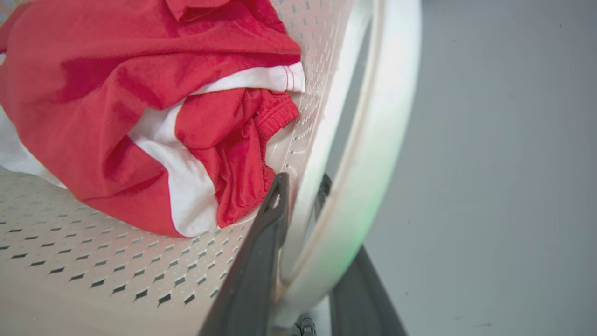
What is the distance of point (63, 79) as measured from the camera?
0.147 m

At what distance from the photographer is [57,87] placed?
0.483 feet

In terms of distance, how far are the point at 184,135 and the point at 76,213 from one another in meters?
0.097

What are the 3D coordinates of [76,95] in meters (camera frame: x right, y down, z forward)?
(-0.156, -0.049, 0.156)

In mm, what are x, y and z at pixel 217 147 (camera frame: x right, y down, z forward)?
(-68, -15, 195)

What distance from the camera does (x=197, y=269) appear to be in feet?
0.512

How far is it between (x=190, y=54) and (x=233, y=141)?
0.074 meters

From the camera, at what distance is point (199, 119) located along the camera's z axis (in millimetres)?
179

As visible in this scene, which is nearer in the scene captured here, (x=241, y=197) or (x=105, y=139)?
(x=105, y=139)

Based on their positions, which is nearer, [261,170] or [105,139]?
[105,139]

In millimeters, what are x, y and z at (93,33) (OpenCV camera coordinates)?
(-139, -90, 150)

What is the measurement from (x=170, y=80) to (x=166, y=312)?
0.491ft

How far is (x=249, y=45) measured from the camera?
0.183 metres

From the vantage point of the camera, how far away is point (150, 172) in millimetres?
168

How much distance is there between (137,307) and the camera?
116mm

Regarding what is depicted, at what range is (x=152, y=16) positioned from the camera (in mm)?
160

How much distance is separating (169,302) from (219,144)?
4.67 inches

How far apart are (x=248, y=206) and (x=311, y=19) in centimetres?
16.0

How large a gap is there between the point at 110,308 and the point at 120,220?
3.35 inches

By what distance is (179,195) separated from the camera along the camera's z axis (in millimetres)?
179
